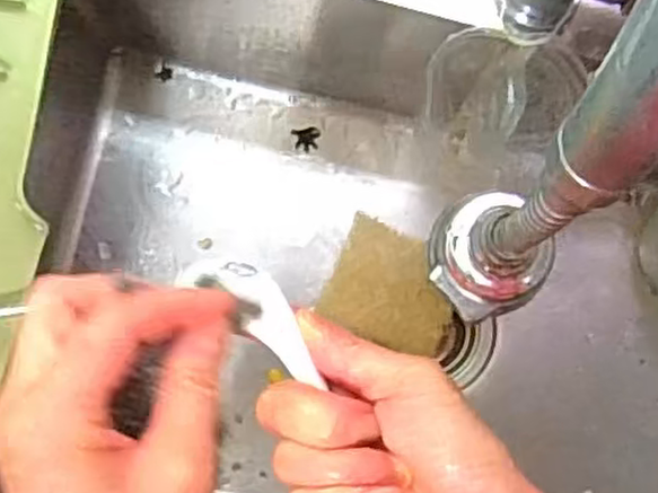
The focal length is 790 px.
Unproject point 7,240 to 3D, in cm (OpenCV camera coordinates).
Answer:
(-17.0, -0.2, 46.6)

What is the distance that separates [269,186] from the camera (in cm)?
64.5

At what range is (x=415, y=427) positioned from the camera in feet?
0.974

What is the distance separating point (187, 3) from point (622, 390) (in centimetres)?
46.0

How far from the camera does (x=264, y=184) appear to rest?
646mm

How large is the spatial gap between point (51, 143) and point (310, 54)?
204 mm

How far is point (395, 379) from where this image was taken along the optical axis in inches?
11.95

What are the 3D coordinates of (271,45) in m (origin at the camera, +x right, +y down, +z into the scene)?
(-0.040, -0.156, 0.643)

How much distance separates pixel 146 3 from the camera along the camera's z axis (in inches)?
25.04

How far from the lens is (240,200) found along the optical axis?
0.647 m

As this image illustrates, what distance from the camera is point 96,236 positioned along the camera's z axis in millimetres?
641

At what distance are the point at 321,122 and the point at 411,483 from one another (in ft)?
1.298

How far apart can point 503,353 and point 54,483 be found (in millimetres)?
438

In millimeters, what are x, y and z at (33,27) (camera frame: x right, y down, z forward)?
(-155, -117, 469)

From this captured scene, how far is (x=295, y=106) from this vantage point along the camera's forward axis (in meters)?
0.646

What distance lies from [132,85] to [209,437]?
411 millimetres

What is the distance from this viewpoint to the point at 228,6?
2.092 ft

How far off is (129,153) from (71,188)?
4.9 cm
